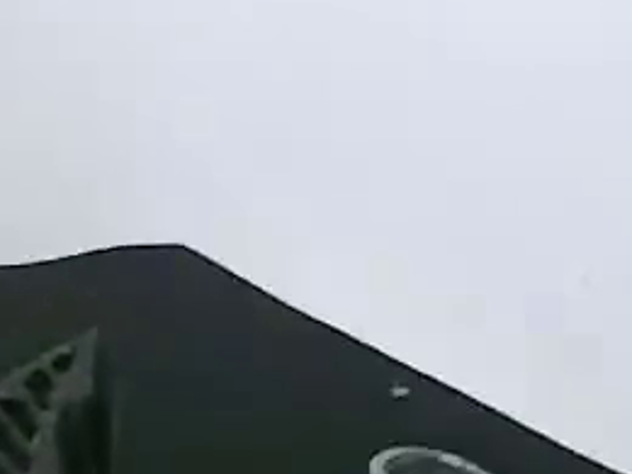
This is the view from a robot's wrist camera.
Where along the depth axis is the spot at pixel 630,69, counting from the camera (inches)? From where the picture was taken, the spot at pixel 630,69 is about 17.9 in away.
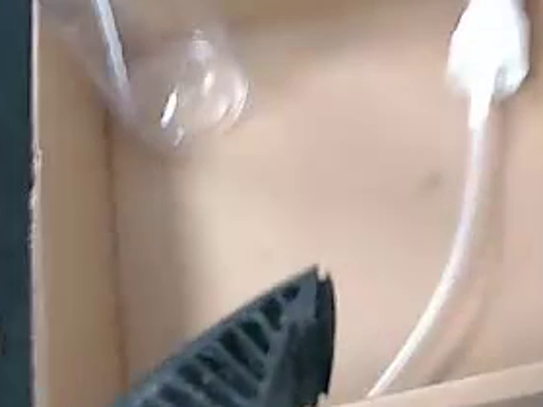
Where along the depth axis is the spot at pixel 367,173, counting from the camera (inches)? From where the picture was taken, the spot at pixel 367,173 is about 10.4 in away.
